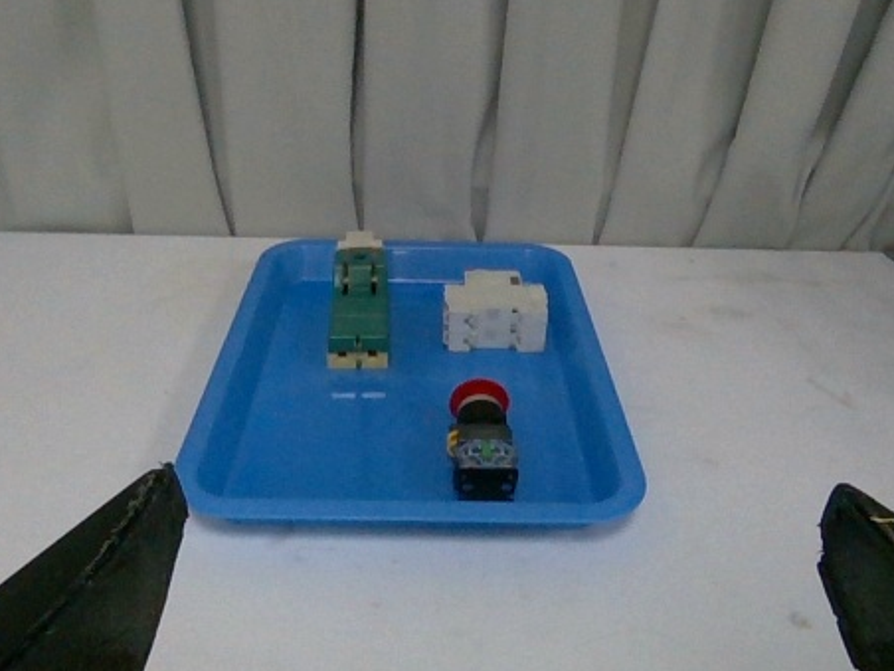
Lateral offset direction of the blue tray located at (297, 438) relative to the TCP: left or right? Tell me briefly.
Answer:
The blue tray? left.
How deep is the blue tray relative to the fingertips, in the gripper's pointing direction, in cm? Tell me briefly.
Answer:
The blue tray is 32.2 cm ahead.
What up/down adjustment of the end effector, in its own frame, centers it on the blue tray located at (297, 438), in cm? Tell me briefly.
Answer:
Move the gripper 25.6 cm down.
